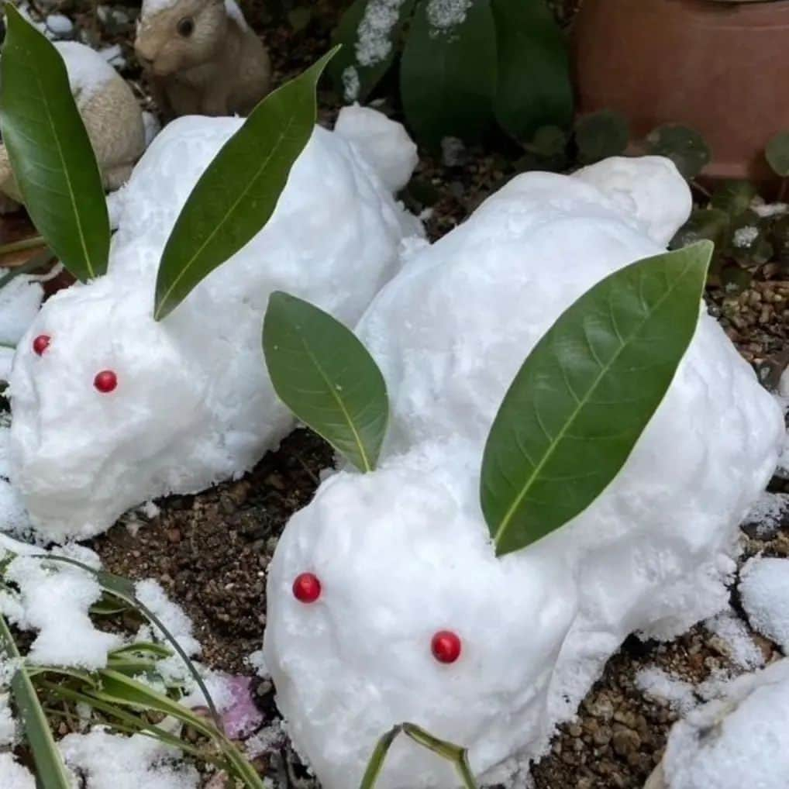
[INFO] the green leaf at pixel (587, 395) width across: 4 cm
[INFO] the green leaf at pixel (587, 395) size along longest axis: 11 cm
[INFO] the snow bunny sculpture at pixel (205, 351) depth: 61 cm
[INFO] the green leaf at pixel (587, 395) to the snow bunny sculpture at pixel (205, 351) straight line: 17 cm
